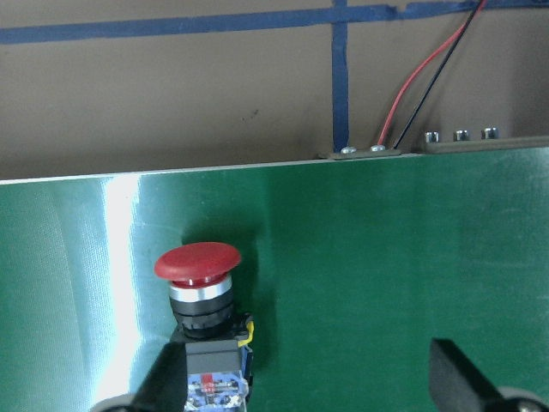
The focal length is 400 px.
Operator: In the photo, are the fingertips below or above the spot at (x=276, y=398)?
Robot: In the photo, the fingertips are above the spot at (x=276, y=398).
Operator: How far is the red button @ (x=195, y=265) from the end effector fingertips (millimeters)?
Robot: 61 millimeters from the fingertips.
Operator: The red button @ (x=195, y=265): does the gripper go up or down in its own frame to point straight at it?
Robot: It's up.
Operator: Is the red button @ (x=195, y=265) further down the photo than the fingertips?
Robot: No.
